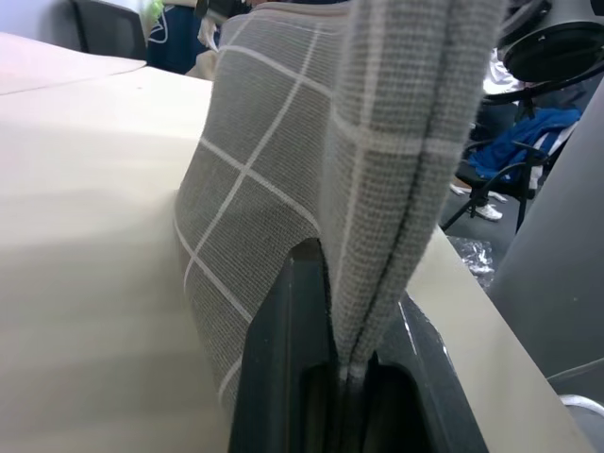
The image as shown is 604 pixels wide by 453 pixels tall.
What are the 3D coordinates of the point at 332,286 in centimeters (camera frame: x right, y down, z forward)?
(0.5, 1.0, 6.1)

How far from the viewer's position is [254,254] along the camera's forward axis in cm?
11.2

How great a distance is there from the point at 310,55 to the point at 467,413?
0.344ft

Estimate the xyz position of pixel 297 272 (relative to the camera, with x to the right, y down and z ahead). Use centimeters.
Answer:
(-0.1, 0.8, 7.1)

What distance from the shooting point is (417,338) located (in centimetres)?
6.2

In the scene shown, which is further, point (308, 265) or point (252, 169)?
point (252, 169)

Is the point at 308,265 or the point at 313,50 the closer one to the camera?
the point at 308,265

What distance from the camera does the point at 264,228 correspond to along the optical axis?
11.2cm

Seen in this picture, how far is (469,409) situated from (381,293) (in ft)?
0.070

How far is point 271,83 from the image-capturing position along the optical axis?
12.5 centimetres

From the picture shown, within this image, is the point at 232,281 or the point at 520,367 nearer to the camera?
the point at 232,281

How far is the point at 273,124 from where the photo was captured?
0.121m

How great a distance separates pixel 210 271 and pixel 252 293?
26 millimetres

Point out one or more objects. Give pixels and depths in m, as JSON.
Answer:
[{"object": "grey plaid pouch", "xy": [283, 178], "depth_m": 0.112}]

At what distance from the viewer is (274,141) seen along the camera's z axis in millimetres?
119

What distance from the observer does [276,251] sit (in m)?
0.106

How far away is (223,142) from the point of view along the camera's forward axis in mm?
139

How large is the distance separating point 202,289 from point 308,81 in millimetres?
77
